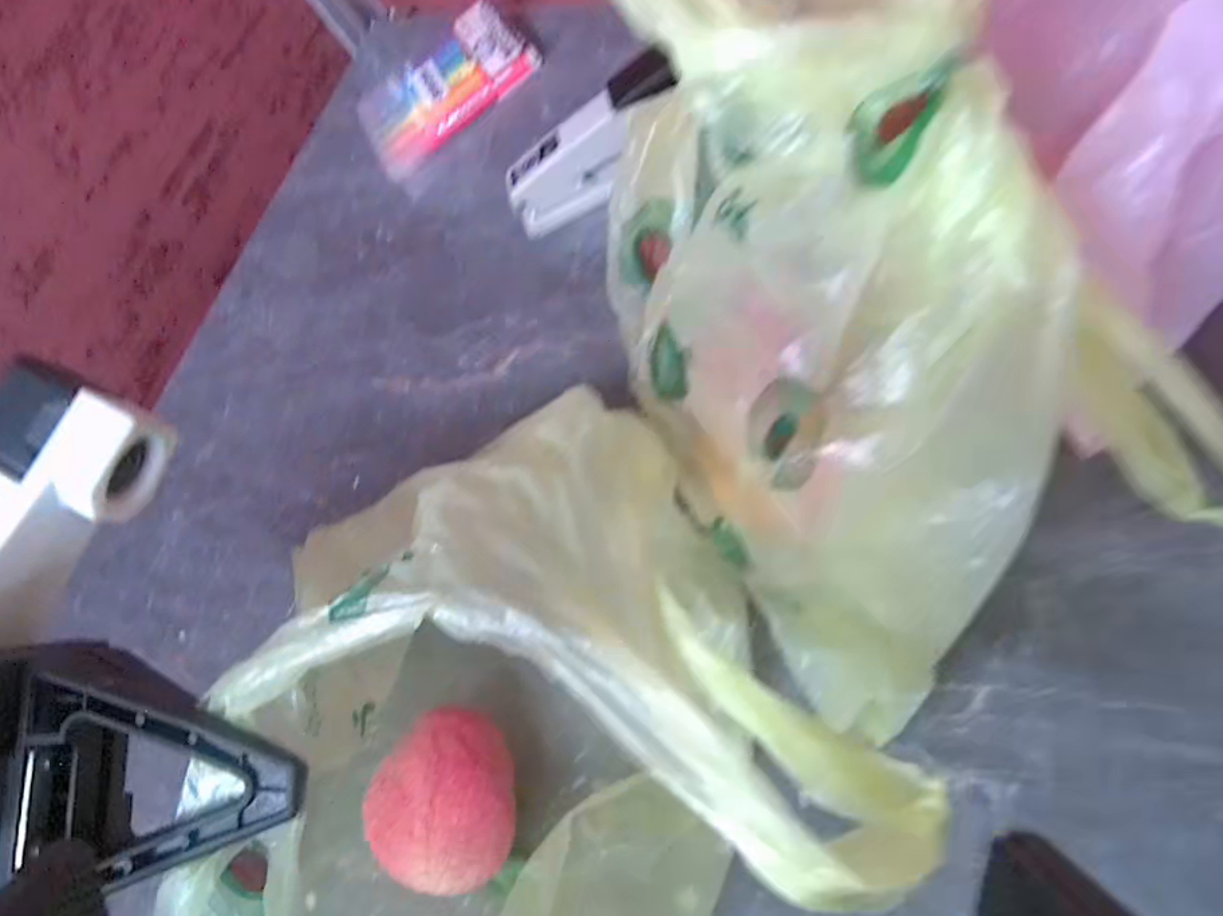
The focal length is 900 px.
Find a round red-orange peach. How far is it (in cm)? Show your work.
Pixel: (440, 801)
Opposite edges: (363, 800), (515, 800)
Size in pixels = 515 - 363 = 152 px
Actual size ~ 6.3 cm
Distance from the camera = focal length * actual size / size in pixels = 900 * 6.3 / 152 = 37.3 cm
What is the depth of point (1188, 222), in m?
0.29
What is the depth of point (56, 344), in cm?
67.8
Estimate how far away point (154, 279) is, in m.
0.73
